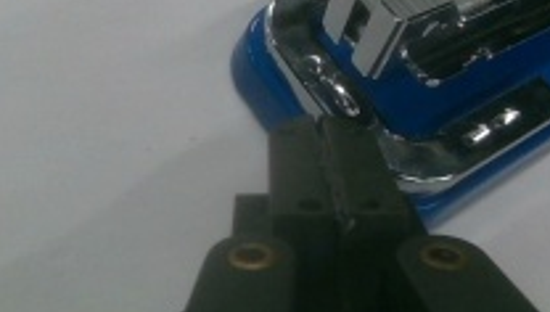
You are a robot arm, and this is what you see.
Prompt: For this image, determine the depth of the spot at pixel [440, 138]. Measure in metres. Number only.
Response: 0.104

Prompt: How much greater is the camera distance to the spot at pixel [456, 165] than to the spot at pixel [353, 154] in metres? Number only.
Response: 0.020

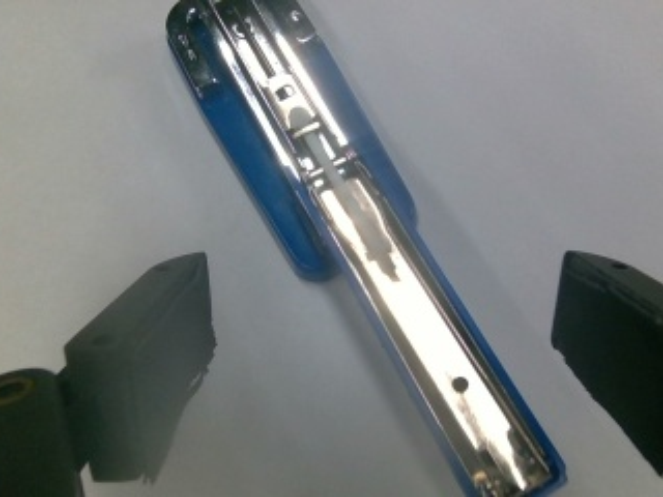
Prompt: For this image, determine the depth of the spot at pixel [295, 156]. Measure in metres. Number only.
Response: 0.143

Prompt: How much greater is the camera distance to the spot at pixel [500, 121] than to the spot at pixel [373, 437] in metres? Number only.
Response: 0.030

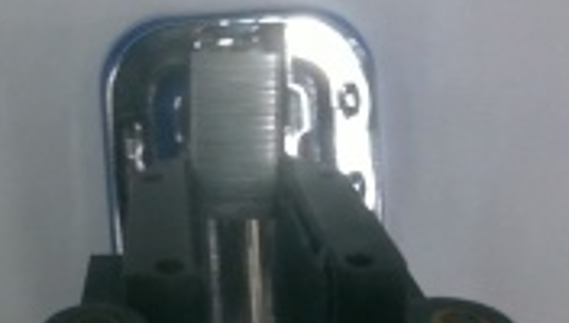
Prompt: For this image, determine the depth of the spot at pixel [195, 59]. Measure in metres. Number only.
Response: 0.097

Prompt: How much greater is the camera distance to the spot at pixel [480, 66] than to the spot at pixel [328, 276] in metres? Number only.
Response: 0.078

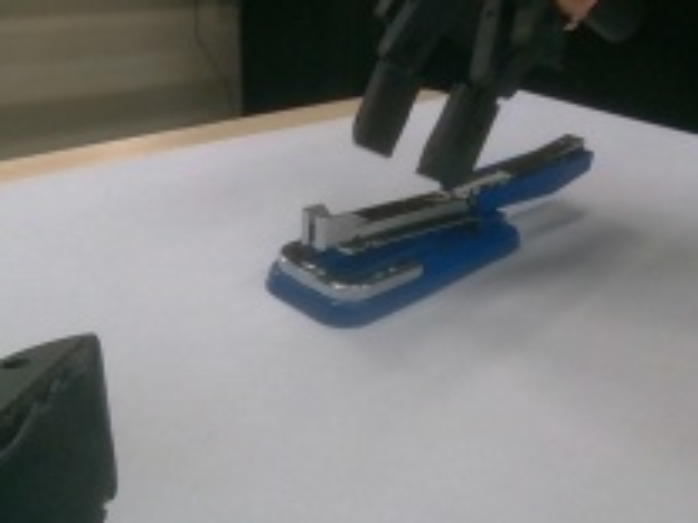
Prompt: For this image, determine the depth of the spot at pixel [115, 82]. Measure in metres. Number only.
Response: 1.598

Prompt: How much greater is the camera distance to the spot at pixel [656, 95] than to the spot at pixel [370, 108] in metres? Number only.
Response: 0.481

